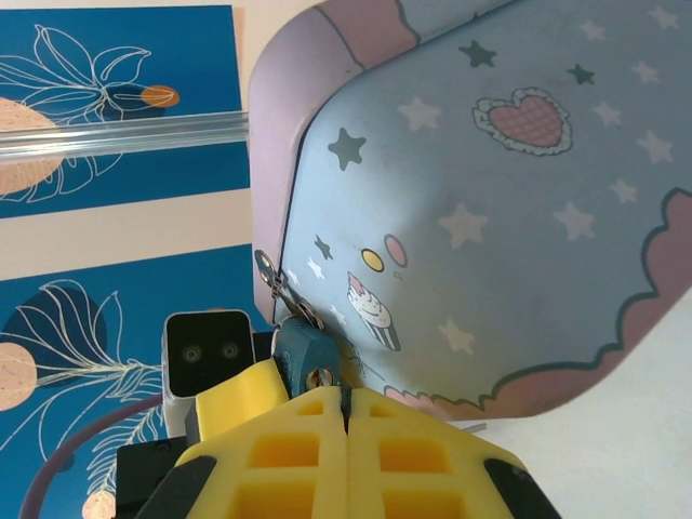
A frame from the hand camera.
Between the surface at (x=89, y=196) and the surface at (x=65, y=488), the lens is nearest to the surface at (x=65, y=488).
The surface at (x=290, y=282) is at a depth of 4.9 inches.
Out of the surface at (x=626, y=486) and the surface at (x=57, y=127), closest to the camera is the surface at (x=626, y=486).
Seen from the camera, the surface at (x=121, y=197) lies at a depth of 29.7 inches.
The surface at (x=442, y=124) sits 3.0 inches from the camera.
